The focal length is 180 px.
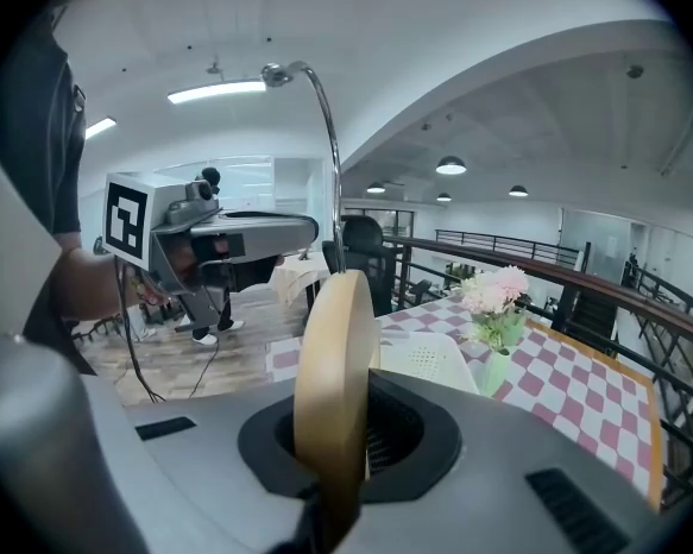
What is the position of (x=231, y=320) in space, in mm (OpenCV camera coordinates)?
(-1528, 566, 2133)

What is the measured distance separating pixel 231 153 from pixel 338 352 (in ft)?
12.392

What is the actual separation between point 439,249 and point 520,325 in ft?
3.418

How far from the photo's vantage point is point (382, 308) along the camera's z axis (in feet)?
3.272

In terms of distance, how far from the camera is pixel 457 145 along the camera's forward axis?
10.841ft

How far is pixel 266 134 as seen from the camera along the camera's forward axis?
252.0 centimetres

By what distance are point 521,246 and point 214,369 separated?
7.065 meters

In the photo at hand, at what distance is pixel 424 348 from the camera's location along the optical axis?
35.1 centimetres

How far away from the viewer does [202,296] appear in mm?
150

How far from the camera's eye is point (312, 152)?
111.45 inches

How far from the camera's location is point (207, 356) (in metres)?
1.509

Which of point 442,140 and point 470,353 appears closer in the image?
point 470,353

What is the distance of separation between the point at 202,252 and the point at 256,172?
137.79 inches

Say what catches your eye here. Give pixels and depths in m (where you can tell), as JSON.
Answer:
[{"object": "container", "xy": [432, 356], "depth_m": 0.350}, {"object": "hanger", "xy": [334, 367]}]

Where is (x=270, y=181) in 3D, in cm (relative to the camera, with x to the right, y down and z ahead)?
(-135.1, -168.9, 285.9)

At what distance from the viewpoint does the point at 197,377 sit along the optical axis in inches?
48.22

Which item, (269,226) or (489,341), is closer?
(269,226)

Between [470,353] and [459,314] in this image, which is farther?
[459,314]
